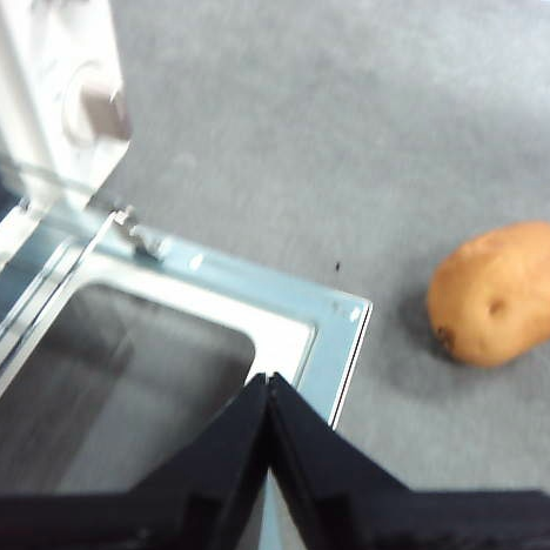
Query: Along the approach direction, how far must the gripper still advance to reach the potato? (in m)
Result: It's 0.128 metres.
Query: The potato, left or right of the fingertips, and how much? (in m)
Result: Best guess: 0.115 metres to the right.
